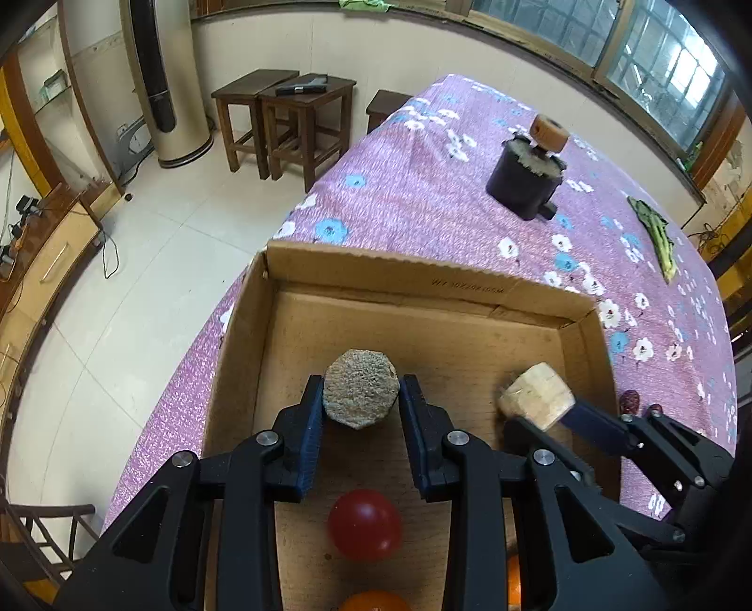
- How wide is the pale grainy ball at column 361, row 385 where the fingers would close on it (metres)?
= 0.028
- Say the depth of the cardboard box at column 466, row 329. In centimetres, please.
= 15.8
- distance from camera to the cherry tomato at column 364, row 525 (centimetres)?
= 8.2
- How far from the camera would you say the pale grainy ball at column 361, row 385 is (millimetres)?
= 107
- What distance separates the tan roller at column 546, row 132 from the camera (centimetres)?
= 16.4
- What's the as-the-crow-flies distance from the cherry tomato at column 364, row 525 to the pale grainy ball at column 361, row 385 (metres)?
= 0.054
